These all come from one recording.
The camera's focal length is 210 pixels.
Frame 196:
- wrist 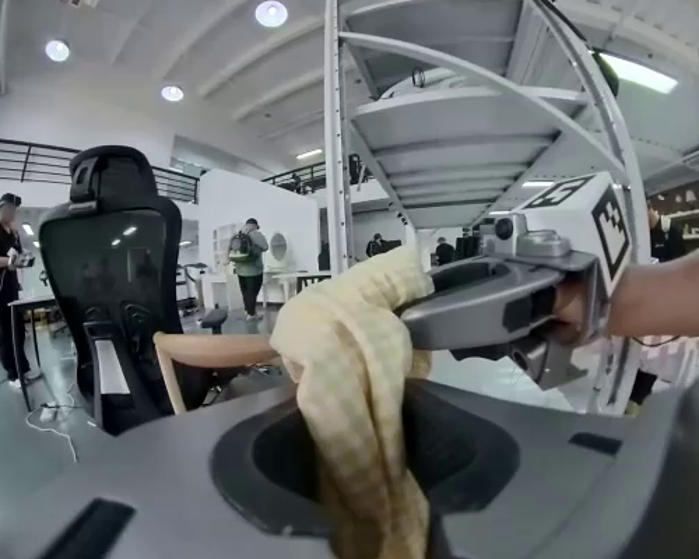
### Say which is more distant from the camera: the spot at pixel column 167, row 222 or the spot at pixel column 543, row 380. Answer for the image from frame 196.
spot at pixel column 167, row 222

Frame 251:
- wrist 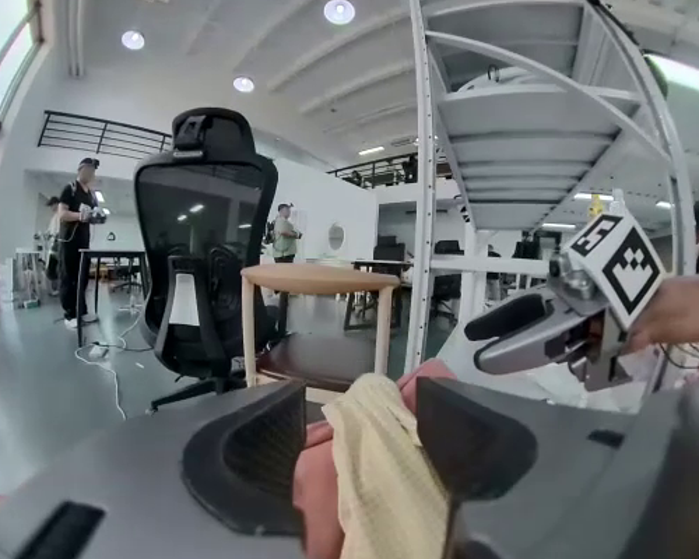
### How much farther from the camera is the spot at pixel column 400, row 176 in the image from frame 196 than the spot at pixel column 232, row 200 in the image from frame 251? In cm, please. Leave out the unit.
21.4

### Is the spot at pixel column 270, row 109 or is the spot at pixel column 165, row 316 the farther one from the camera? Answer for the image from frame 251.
spot at pixel column 270, row 109

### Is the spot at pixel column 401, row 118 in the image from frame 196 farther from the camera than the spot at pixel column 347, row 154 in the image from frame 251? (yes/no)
No

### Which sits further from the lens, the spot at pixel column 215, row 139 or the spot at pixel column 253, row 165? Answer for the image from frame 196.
spot at pixel column 253, row 165

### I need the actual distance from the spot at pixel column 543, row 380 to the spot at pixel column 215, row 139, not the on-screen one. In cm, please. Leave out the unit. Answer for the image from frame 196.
796.1

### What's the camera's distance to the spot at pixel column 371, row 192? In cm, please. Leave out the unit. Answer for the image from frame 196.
465.7

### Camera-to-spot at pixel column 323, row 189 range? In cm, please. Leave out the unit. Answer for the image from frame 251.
463.6

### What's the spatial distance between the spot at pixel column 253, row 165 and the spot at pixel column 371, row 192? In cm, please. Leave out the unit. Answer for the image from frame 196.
502.5

